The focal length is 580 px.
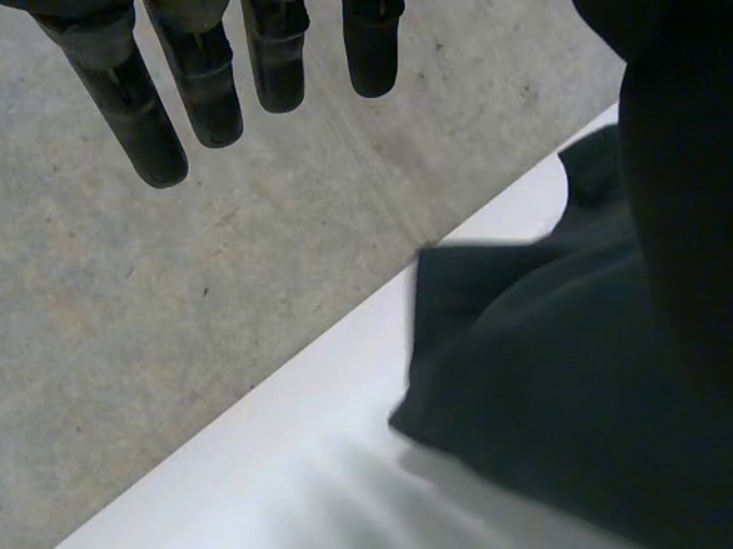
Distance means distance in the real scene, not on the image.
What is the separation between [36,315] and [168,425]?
0.143 meters

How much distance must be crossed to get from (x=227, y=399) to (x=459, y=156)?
349 millimetres

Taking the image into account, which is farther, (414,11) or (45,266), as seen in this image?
(414,11)

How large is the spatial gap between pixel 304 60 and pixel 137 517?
0.428m

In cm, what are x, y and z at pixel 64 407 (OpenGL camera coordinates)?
(-25.5, -11.3, -49.3)

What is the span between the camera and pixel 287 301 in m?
0.565

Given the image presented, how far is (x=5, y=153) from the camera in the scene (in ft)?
1.566

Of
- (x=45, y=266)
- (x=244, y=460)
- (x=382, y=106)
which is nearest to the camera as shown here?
(x=244, y=460)

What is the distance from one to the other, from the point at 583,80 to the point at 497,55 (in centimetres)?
12.4

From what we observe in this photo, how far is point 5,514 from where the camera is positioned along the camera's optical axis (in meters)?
0.477

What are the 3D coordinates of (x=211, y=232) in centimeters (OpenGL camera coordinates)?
(-14.0, 3.8, -53.8)

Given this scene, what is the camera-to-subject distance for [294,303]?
569mm

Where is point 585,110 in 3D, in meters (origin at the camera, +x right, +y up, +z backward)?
(0.264, 0.197, -0.702)

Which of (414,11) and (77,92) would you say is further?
(414,11)

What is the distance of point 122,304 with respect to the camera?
20.10 inches

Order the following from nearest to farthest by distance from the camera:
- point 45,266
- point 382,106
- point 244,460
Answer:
point 244,460
point 45,266
point 382,106

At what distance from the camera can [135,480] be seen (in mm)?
514

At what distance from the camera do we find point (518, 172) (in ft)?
2.183

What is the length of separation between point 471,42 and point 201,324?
410 millimetres

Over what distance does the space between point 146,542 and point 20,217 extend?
0.277m

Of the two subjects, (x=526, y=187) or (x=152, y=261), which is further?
(x=526, y=187)

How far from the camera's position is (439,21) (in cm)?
62.5

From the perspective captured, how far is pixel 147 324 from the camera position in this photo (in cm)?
51.8
